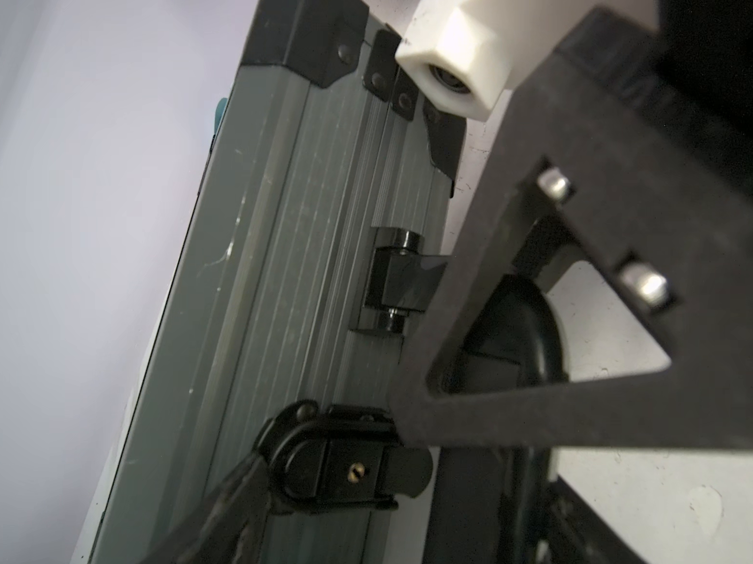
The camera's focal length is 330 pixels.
1. What's the left/right, up/down, in/out move that gets the jaws onto the black corner cap at 307,45?
Left 2.9 centimetres, up 10.6 centimetres and forward 6.4 centimetres
2. What's the left/right, up/down, in/out move that gets the jaws onto the black handle at 529,326?
Right 3.0 centimetres, up 4.6 centimetres and forward 0.2 centimetres
3. What's the left/right, up/down, in/out move that gets the jaws onto the hinge block at 396,281?
Left 0.1 centimetres, up 3.9 centimetres and forward 3.8 centimetres
4. How far to the side of the end effector does the black latch at 343,469 lie?
Left 1.8 centimetres
